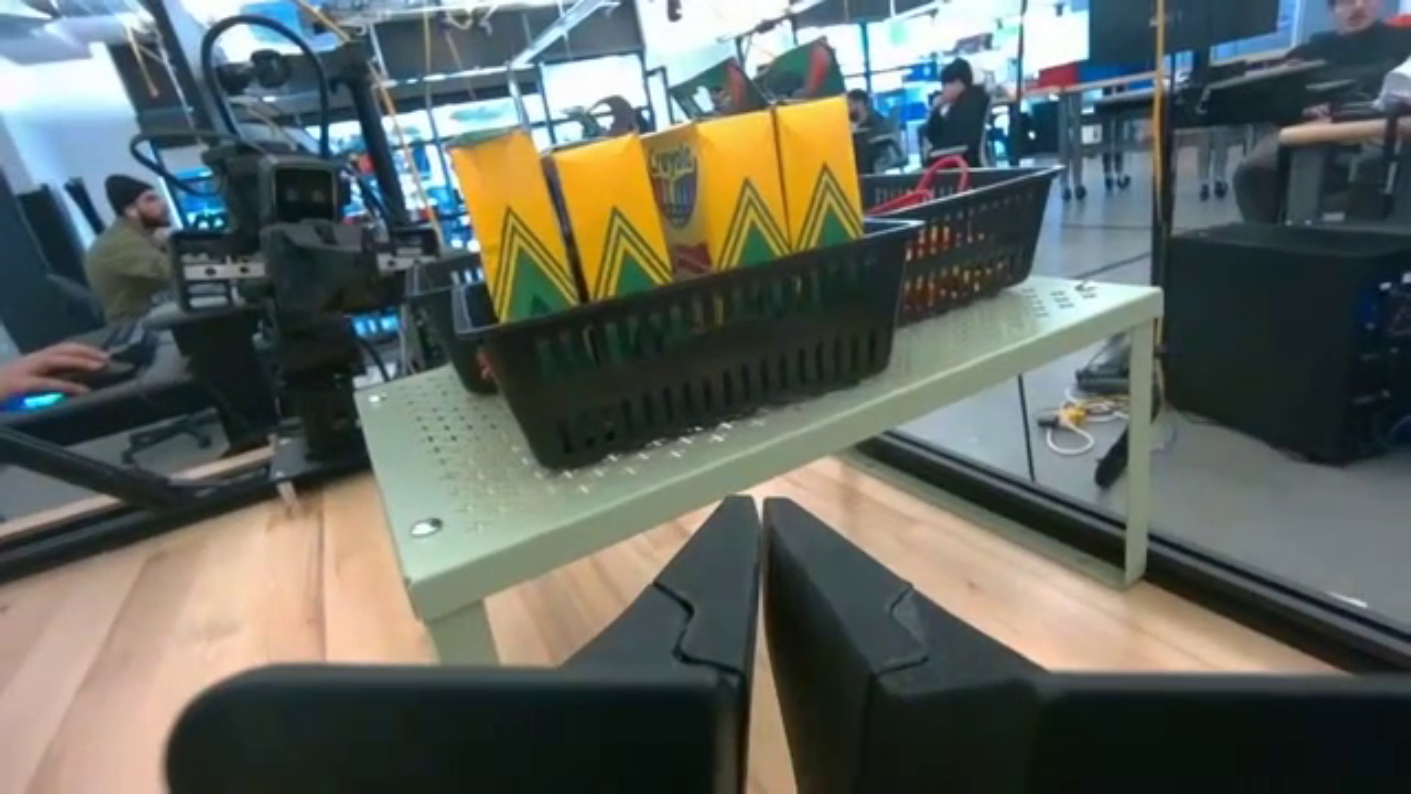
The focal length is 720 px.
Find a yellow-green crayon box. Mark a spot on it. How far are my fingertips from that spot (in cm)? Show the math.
Where the fingertips would meet: at (769, 524), depth ≈ 10.9 cm
Yellow-green crayon box: at (532, 283), depth ≈ 22.4 cm
Forward = object depth − fingertip depth = 22.4 − 10.9 = 11.5 cm
Right of the fingertips ≈ -6.3 cm
Down from the fingertips ≈ -5.6 cm
Total distance = √(forward² + right² + down²) = √(11.5² + (-6.3)² + (-5.6)²) = 14.3 cm
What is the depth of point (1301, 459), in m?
1.933
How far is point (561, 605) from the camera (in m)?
0.425
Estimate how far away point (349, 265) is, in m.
0.480
